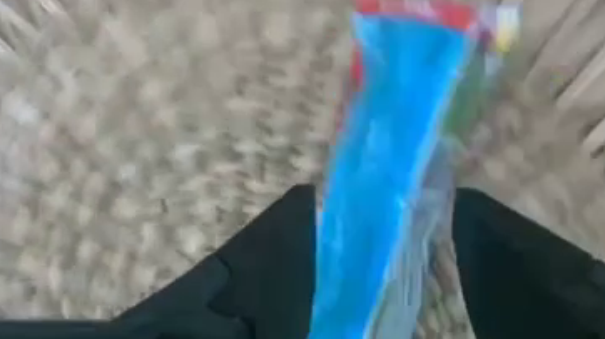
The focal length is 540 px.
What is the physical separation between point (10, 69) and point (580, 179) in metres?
0.184

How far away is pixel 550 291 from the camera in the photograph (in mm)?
65

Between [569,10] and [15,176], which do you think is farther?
[15,176]

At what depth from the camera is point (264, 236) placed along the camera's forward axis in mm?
79

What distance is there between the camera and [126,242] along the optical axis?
0.595ft

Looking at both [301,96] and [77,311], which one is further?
[77,311]

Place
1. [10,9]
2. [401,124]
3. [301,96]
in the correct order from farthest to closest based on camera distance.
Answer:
1. [10,9]
2. [301,96]
3. [401,124]

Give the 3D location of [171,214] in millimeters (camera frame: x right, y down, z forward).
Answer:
(-41, 14, 178)

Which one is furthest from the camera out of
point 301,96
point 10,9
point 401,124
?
point 10,9

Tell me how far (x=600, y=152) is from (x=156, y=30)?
0.455ft

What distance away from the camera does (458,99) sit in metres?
0.133

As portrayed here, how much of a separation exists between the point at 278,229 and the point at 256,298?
18mm

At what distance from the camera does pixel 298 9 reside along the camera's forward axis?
0.162 meters

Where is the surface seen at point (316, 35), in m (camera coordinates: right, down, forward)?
(0.005, -0.041, 0.162)

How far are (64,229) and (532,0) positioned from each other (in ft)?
0.535

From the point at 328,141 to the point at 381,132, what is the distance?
0.107 feet

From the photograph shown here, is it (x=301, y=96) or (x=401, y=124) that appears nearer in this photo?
(x=401, y=124)

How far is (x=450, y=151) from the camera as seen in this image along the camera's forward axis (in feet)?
0.467

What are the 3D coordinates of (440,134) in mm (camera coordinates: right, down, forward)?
(34, -9, 131)

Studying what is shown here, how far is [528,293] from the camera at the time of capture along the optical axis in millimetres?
71

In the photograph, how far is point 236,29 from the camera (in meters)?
0.167

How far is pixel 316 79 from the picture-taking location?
0.535ft

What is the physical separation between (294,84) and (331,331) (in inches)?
2.84
